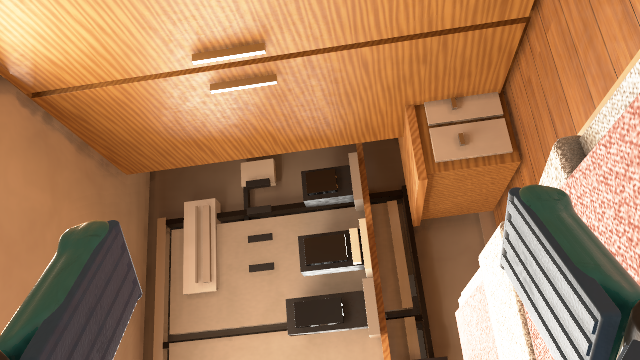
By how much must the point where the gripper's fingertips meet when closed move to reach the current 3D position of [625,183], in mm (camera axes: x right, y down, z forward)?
(270, -13, 323)

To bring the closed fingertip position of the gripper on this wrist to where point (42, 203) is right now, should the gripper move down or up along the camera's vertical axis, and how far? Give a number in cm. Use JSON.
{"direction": "down", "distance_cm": 12.9}

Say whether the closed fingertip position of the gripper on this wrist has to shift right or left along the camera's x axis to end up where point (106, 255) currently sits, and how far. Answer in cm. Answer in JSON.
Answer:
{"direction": "left", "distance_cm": 4.8}

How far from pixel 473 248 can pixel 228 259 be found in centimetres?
201.5

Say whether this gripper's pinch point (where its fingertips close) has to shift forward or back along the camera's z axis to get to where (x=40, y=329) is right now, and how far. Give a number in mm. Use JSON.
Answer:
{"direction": "back", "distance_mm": 37}

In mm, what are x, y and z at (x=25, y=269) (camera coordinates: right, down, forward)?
(-1683, 511, 2972)

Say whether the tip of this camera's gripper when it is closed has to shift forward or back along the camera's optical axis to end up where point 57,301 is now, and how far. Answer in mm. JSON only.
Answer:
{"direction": "back", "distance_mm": 32}

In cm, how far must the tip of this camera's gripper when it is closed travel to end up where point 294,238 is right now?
421.2

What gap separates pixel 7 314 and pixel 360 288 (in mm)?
2388

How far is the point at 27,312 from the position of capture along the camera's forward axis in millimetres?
102

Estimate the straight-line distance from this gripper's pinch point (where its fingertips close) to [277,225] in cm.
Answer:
427.2

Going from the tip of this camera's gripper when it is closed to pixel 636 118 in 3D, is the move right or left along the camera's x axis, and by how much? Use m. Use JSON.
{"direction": "right", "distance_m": 0.260}

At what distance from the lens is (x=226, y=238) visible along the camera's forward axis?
4.39 metres

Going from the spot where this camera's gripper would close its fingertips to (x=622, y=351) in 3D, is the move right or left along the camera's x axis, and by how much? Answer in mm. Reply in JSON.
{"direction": "right", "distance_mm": 51}

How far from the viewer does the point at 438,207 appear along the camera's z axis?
402.2 centimetres

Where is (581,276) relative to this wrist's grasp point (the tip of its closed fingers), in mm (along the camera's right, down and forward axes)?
(51, 3, -36)

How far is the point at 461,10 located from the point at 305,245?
6.571 feet

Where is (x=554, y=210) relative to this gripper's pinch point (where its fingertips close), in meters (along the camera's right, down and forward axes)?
(0.054, -0.009, -0.018)

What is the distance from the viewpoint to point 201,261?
431.4 centimetres

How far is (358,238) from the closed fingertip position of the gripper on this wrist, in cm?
374.5
